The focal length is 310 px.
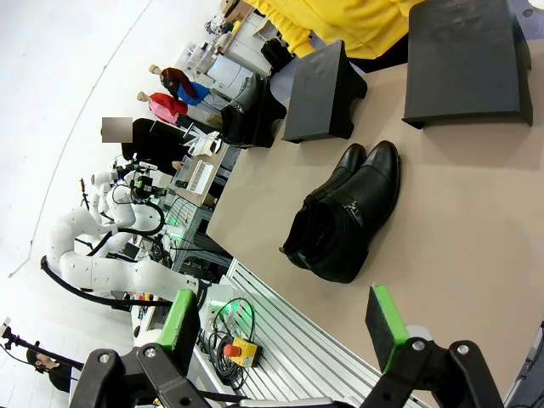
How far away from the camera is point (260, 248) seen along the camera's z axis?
2.734 feet

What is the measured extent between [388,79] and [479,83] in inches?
12.87

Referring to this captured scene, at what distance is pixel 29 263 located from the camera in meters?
4.127

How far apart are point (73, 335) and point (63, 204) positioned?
2.654 m

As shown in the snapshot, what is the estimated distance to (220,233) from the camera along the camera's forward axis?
112.5cm

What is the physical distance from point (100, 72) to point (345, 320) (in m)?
5.163

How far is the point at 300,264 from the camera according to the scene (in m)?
0.561

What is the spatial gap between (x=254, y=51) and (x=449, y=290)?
3.997m

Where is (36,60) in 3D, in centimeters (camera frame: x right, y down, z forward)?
(-379.0, -239.4, 349.0)

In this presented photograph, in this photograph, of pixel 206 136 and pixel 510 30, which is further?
pixel 206 136

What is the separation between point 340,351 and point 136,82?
197.34 inches

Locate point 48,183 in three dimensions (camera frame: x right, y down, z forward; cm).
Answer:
(-383.3, -45.3, 427.9)

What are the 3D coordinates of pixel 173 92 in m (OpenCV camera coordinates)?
(-1.462, -1.735, 4.181)

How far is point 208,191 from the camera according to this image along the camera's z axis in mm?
2153

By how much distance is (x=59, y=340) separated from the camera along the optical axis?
261.9 cm

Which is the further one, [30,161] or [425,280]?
[30,161]

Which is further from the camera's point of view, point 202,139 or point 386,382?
point 202,139

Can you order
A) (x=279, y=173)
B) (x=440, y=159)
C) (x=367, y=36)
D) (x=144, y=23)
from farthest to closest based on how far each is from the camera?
(x=144, y=23) → (x=279, y=173) → (x=367, y=36) → (x=440, y=159)

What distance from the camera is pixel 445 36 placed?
0.387 meters

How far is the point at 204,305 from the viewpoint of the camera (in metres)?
1.067

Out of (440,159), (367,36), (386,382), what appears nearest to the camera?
(386,382)

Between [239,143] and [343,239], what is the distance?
67.9 centimetres

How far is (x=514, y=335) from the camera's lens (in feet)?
0.845
